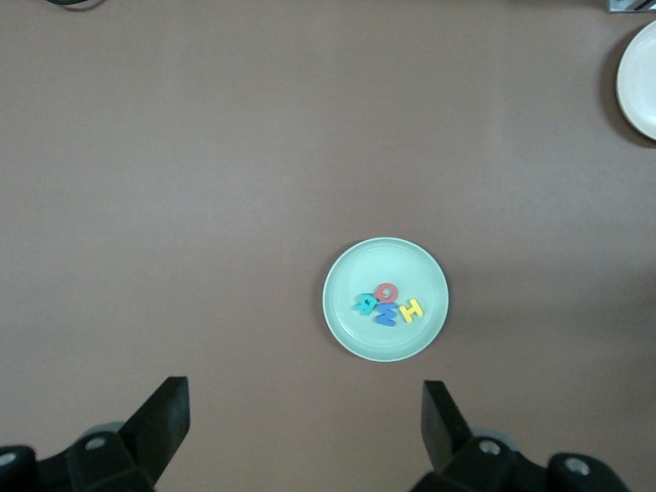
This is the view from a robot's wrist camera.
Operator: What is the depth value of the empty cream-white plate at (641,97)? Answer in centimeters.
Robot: 62.2 centimeters.
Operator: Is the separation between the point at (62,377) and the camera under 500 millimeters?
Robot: No.
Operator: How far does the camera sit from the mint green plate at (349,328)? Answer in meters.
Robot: 0.652 meters.
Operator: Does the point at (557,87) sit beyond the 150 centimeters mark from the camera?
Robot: No.
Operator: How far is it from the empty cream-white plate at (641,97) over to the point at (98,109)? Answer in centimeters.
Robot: 86.7 centimeters.
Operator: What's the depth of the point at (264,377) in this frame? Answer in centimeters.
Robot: 66.3 centimeters.
